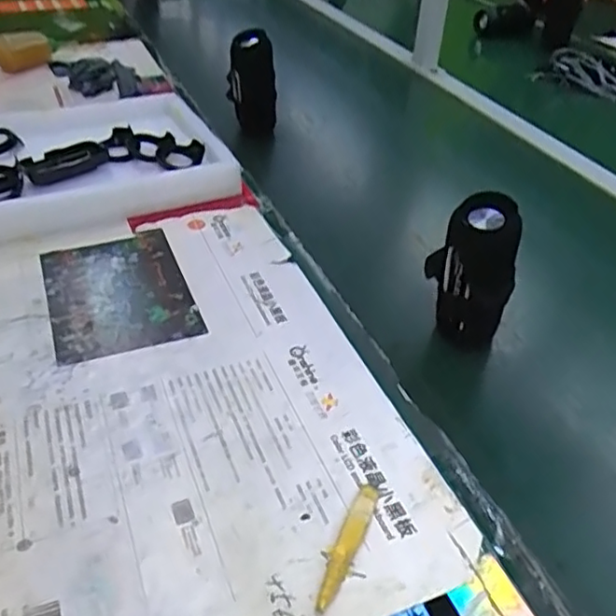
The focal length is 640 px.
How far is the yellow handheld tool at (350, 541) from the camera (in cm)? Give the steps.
Opposite edges: (373, 486), (315, 612)
Physical size parallel to the image plane ~ 10.1 cm
Size in the image = sqrt((373 - 315)**2 + (612 - 486)**2) = 139 px
Distance from the camera = focal length * physical size / size in the image = 640 * 10.1 / 139 = 46.5 cm
